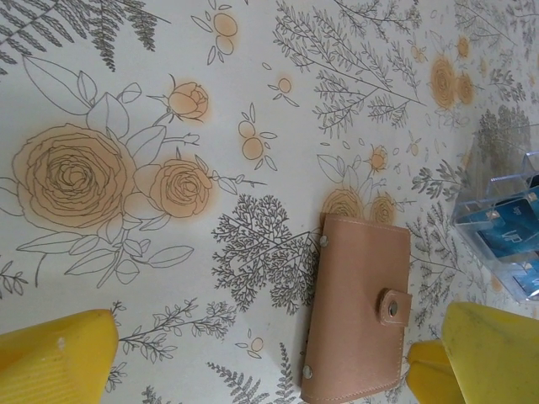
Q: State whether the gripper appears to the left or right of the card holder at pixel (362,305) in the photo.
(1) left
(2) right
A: 1
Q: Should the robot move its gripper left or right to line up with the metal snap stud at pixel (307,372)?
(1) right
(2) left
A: 1
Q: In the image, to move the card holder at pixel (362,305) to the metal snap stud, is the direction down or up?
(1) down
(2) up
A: 1
